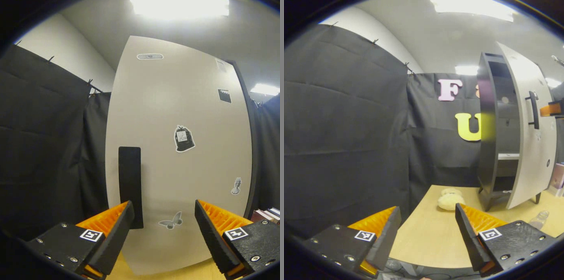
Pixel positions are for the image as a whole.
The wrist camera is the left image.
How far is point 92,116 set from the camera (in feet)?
4.312

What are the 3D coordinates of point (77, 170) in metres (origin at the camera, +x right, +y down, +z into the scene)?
(-0.608, 0.315, 1.112)

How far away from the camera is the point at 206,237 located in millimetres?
73

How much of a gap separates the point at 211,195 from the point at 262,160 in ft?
3.102

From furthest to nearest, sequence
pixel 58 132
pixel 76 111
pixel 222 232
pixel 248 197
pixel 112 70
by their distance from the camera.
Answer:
pixel 112 70
pixel 76 111
pixel 58 132
pixel 248 197
pixel 222 232

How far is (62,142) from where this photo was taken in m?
1.027

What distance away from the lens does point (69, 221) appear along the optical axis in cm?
80.3

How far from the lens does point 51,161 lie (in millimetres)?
885

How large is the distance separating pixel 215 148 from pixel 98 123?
121.4cm

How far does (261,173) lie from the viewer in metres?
0.675

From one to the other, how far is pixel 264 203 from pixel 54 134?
6.056 ft

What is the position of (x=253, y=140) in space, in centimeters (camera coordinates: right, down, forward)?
(28.9, -0.3, 24.5)

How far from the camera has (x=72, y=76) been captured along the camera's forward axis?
112.6 cm

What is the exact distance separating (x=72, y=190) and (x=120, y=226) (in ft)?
3.773

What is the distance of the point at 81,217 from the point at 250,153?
1353 mm

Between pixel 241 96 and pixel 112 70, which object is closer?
pixel 241 96

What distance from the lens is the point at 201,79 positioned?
0.265m

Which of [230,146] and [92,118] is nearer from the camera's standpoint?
[230,146]

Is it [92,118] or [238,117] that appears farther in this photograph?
[92,118]

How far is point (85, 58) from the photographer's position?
5.730 feet

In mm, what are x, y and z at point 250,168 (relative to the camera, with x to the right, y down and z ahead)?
(280, 82, 238)

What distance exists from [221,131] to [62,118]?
4.045 feet

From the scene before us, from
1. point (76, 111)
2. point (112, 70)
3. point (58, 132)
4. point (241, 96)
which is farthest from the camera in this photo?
point (112, 70)
